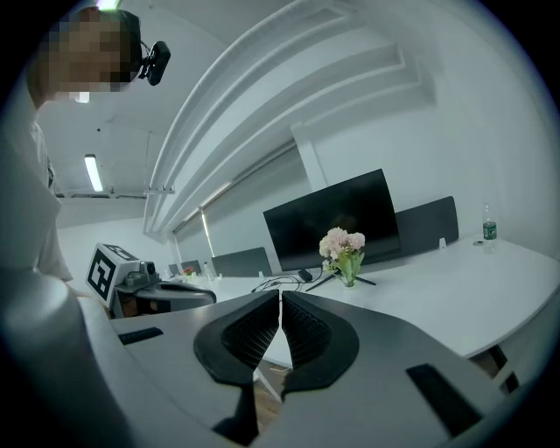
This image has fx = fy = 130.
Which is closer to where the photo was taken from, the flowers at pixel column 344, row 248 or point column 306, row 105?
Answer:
It looks like the flowers at pixel column 344, row 248 is nearer.
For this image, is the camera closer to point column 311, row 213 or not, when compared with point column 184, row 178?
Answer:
yes
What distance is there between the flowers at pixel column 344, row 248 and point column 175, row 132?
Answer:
Best guess: 53.5 inches.
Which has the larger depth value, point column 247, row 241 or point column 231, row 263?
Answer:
It would be point column 247, row 241.
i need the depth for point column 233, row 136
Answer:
Looks like 39.5 inches.
